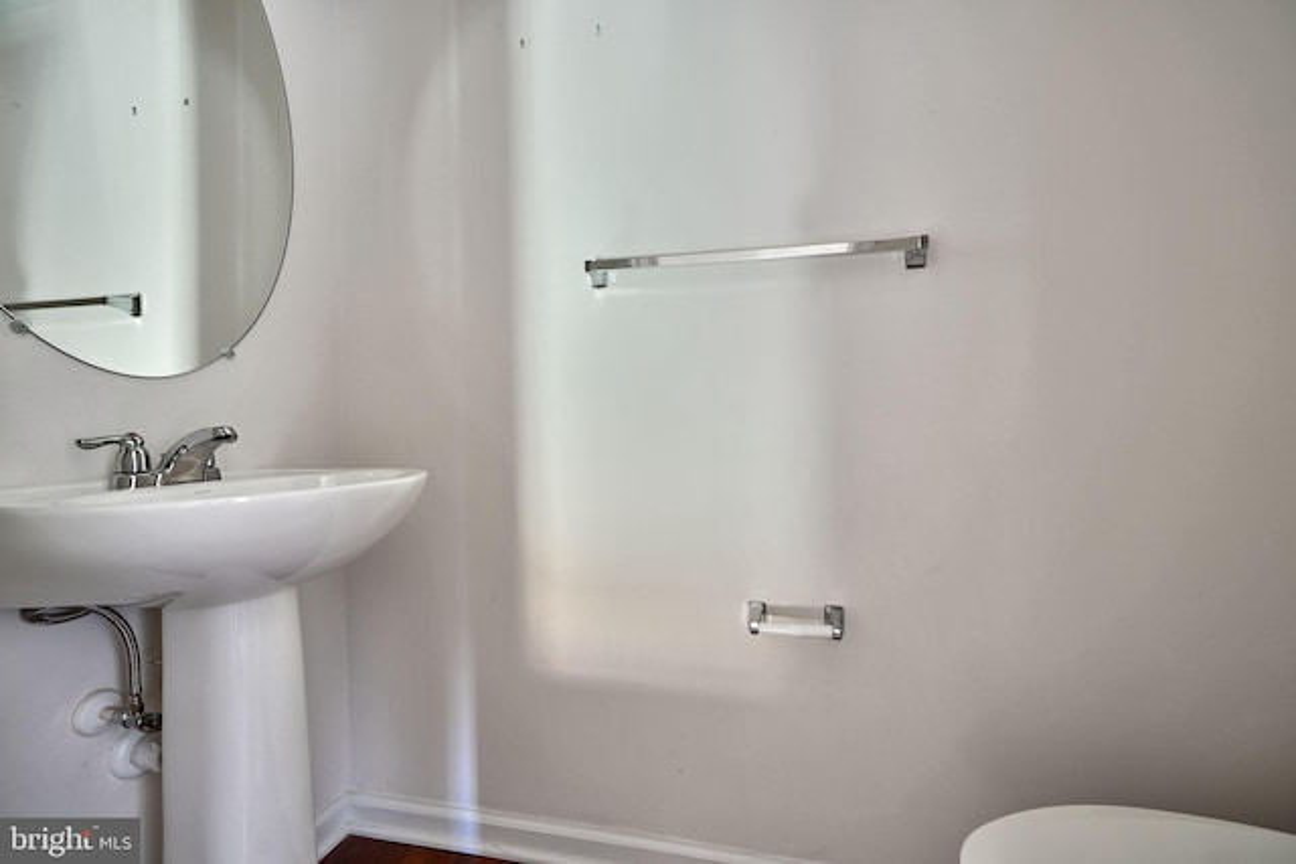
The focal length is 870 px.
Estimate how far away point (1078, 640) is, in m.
1.244
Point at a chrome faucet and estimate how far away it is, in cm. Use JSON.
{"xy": [173, 462], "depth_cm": 118.7}
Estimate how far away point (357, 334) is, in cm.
158.0
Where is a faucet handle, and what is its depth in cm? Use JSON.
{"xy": [126, 456], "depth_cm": 114.8}
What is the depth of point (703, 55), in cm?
137.4
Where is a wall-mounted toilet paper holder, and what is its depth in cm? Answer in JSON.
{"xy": [794, 622], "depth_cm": 131.3}
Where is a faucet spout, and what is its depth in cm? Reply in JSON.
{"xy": [195, 456], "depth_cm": 120.9}
